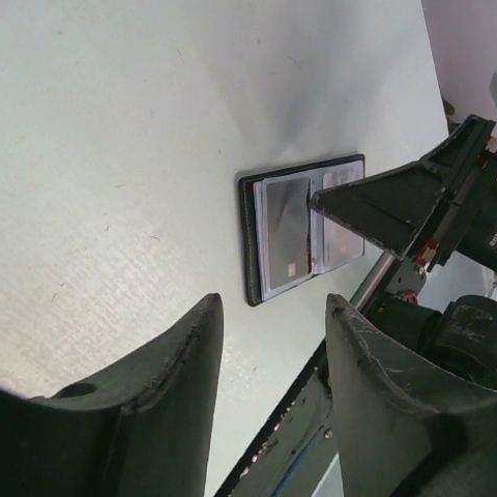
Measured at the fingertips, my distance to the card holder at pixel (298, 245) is 0.24 m.
